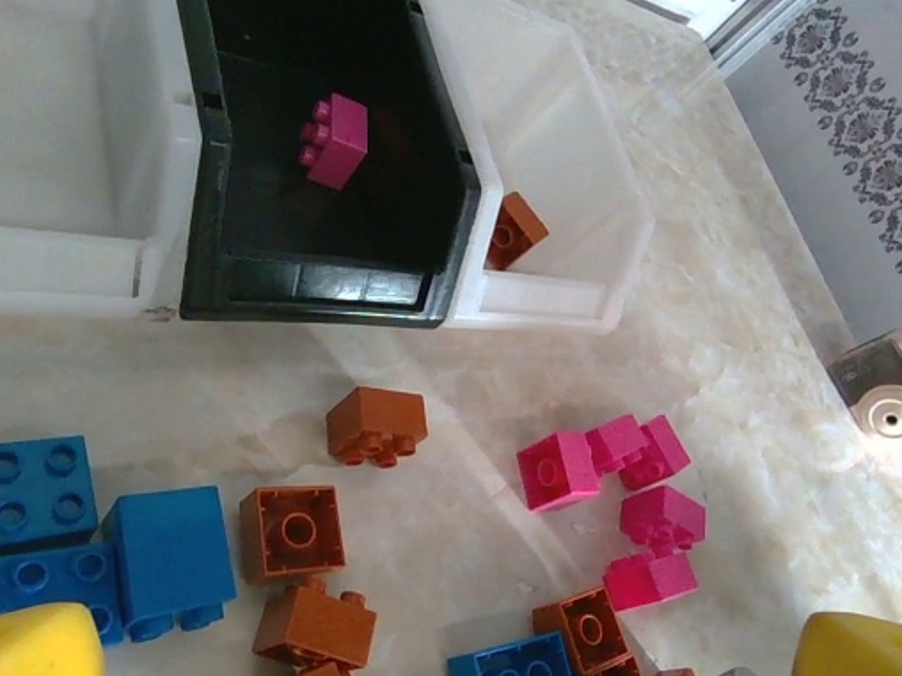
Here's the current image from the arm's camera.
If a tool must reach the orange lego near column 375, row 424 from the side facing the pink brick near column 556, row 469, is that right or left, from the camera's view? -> right
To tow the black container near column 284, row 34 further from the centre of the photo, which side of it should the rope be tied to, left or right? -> left
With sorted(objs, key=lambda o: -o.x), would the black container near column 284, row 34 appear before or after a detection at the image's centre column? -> after
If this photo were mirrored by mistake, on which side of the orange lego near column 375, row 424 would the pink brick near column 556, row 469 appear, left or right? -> left
